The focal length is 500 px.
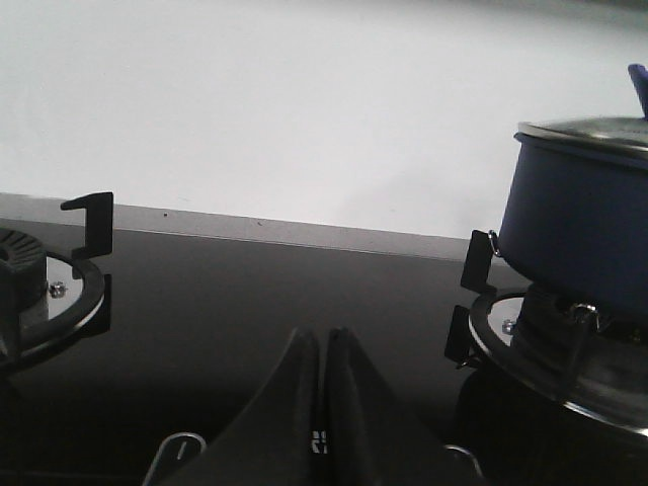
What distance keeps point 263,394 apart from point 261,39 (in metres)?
0.494

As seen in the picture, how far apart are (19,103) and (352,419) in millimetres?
564

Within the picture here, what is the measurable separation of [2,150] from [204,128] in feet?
0.688

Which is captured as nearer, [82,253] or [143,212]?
[82,253]

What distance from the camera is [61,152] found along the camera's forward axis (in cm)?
53.8

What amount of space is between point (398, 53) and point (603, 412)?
39.5 cm

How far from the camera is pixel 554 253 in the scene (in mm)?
296

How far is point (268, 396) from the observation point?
8.2 cm

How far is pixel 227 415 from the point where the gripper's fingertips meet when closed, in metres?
0.159

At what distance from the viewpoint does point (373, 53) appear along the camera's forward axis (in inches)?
21.25

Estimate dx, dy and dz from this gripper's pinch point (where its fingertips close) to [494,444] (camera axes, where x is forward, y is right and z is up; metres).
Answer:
(0.142, 0.087, -0.081)

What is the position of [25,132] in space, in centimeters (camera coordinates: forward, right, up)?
(52.7, -31.2, 9.5)

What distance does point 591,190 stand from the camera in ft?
0.898

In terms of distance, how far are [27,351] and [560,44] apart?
57.3 centimetres

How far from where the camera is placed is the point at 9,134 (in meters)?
0.526

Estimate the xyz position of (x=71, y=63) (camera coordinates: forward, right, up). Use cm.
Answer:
(51.0, -25.6, 16.1)

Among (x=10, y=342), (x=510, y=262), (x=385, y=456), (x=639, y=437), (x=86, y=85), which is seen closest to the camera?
(x=385, y=456)

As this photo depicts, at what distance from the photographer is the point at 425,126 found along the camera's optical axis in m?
0.571

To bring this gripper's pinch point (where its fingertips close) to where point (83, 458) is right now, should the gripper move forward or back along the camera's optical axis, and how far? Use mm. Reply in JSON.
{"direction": "forward", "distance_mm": 100}

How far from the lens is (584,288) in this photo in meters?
0.282

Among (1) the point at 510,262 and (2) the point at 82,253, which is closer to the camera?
(1) the point at 510,262

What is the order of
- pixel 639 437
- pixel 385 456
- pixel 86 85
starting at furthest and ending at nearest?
1. pixel 86 85
2. pixel 639 437
3. pixel 385 456

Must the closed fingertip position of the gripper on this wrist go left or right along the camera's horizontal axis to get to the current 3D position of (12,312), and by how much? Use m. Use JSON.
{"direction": "left", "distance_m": 0.154}

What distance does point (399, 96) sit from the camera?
21.96 inches

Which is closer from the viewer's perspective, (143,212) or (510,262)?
(510,262)

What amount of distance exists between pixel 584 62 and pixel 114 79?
1.674 ft

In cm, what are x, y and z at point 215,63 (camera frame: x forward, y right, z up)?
(52.4, -11.5, 16.7)
